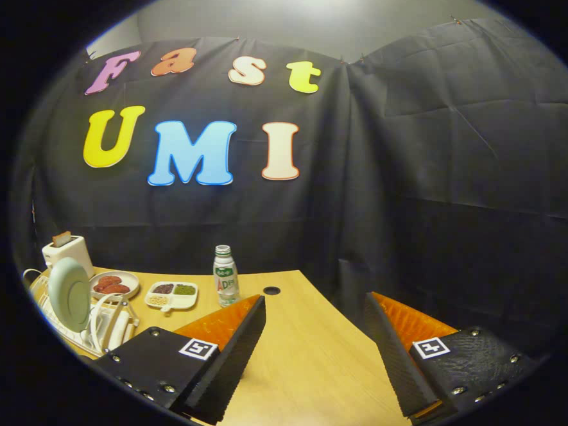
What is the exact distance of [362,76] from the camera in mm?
872

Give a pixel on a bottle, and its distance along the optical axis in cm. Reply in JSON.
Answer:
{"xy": [224, 283], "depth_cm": 46.9}

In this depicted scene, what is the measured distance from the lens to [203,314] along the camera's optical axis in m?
0.44

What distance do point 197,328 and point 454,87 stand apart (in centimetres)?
96.4

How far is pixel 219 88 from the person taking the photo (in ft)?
2.59

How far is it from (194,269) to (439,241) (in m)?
0.94

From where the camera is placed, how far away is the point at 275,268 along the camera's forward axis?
91.9 cm

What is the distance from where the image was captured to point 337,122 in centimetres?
95.8

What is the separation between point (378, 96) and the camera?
0.79 meters

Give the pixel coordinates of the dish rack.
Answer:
(95,332)

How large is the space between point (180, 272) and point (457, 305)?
1.04 meters

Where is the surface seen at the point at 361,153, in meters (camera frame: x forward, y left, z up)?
(0.878, -0.343, 0.315)

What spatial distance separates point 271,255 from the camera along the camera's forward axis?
913mm

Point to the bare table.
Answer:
(314,373)

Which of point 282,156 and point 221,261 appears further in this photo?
point 282,156

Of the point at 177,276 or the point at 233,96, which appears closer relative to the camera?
the point at 177,276

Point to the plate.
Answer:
(68, 294)

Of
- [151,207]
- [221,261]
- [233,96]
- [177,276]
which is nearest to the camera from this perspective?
[221,261]

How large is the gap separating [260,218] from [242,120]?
504 mm

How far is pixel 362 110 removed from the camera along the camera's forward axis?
2.930 ft

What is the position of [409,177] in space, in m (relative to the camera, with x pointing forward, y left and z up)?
(0.664, -0.457, 0.155)
